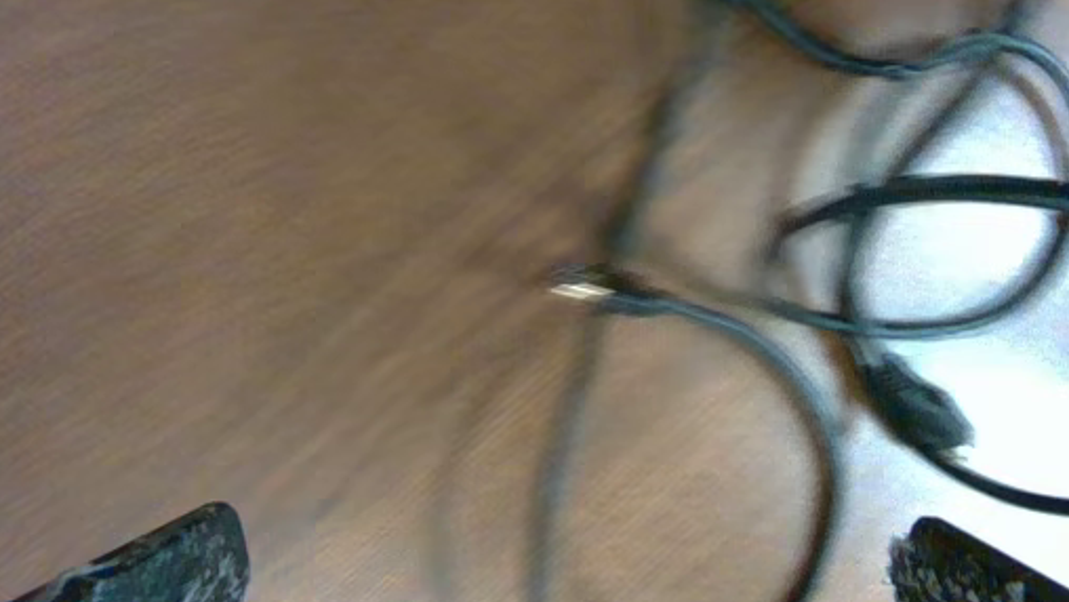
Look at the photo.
Teleop here, how wide is the small plug at column 914, row 407 so I can set the jaws?
=> 24 mm
